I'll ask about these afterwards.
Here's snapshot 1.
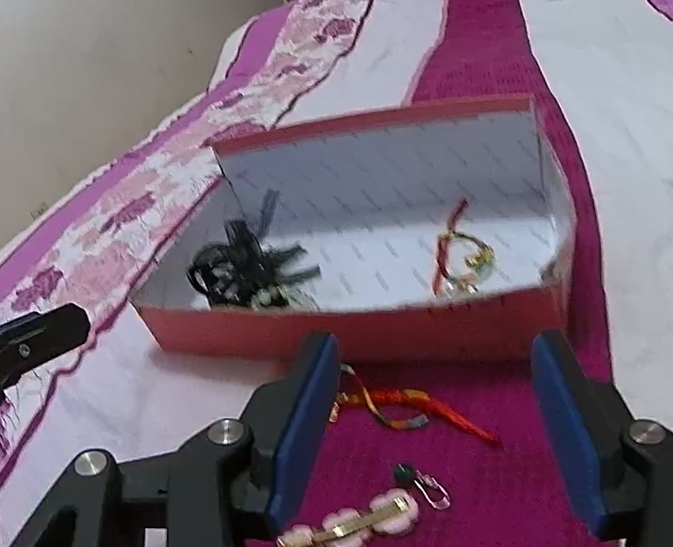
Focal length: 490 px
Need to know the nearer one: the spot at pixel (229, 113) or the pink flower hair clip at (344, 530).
pink flower hair clip at (344, 530)
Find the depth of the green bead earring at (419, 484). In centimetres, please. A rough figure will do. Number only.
19
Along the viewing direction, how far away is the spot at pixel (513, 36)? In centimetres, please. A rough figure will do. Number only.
75
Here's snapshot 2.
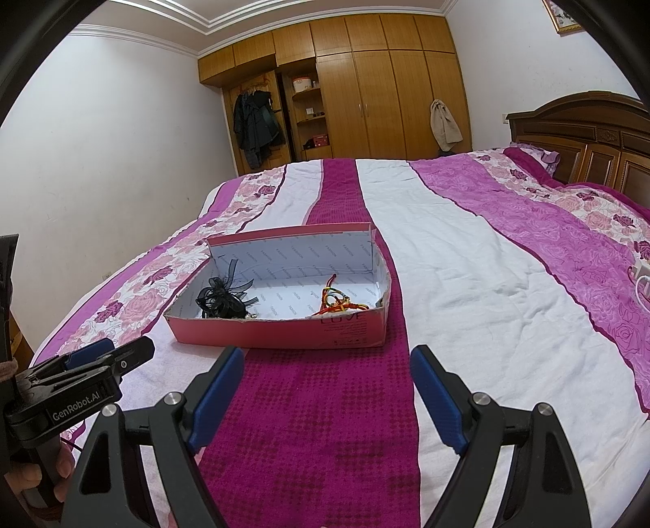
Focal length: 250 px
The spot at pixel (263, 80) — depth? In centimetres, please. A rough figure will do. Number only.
227
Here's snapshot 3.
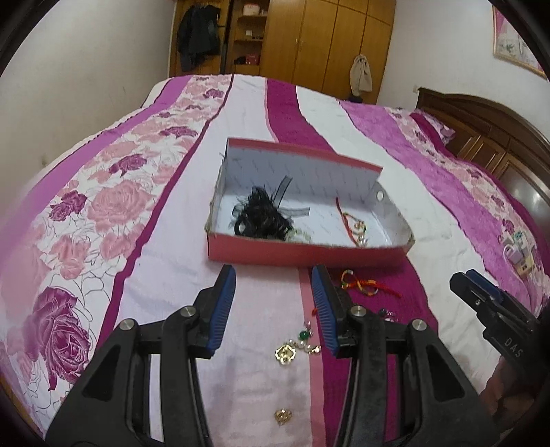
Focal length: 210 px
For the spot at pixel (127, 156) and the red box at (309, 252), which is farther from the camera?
spot at pixel (127, 156)
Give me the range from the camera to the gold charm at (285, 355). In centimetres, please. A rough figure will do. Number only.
16
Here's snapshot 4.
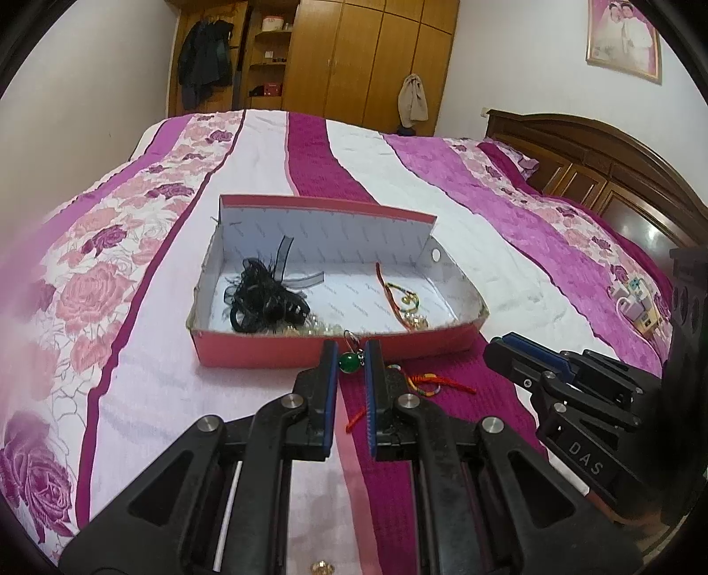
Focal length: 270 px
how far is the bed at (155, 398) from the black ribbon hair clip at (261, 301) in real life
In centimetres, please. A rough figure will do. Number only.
12
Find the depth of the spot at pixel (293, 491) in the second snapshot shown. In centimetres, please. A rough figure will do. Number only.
13
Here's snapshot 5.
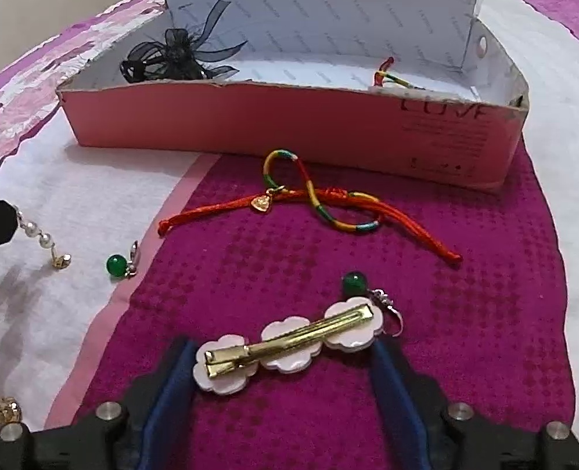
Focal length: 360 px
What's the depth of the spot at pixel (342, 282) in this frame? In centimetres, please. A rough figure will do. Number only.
13
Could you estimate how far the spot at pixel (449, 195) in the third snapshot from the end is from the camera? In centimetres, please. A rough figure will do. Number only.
52
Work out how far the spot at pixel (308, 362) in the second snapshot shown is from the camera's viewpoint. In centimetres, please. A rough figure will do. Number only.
24
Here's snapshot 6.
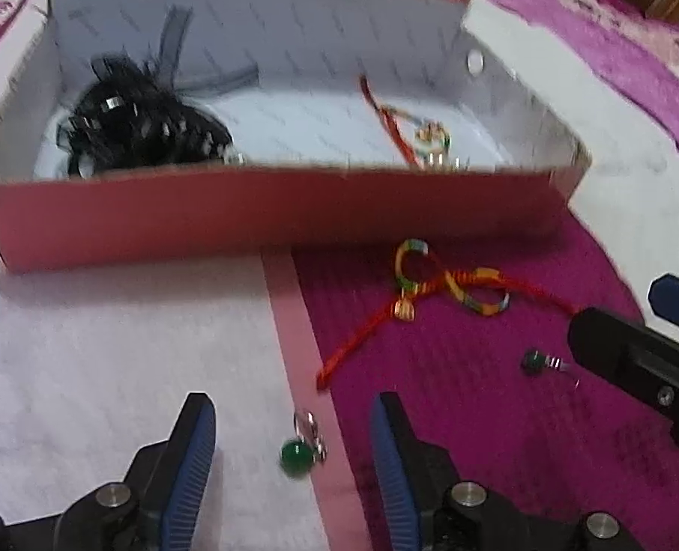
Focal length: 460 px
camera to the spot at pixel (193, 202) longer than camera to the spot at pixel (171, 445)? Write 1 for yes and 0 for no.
1
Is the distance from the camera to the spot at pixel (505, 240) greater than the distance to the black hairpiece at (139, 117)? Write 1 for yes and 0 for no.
1
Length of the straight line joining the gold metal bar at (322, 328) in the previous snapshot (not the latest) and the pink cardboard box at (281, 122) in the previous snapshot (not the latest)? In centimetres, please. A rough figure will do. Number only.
10
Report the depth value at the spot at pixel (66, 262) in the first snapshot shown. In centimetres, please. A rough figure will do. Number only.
53
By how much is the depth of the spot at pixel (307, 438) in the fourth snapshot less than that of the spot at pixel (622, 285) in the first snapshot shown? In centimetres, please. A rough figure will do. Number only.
17
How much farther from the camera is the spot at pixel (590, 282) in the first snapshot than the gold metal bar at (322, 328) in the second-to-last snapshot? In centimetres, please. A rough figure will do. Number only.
14
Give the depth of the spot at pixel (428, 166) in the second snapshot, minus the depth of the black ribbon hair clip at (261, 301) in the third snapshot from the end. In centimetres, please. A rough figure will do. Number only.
88
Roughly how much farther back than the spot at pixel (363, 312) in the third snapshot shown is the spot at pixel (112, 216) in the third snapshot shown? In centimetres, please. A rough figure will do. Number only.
17
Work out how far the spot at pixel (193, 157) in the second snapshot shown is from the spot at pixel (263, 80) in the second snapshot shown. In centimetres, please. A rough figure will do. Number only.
135
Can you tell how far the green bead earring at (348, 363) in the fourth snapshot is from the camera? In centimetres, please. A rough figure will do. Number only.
12
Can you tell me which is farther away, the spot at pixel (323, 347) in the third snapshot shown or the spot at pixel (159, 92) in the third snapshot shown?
spot at pixel (159, 92) in the third snapshot shown
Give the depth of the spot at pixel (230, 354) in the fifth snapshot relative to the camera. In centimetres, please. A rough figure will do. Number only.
11
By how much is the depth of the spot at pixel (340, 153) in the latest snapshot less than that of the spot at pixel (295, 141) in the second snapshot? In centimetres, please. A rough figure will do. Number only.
248
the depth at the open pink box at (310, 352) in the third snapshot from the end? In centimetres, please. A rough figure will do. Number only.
20
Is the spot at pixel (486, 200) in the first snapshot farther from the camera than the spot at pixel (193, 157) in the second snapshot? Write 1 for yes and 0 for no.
0
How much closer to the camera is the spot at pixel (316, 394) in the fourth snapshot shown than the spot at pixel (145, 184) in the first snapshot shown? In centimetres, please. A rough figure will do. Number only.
57
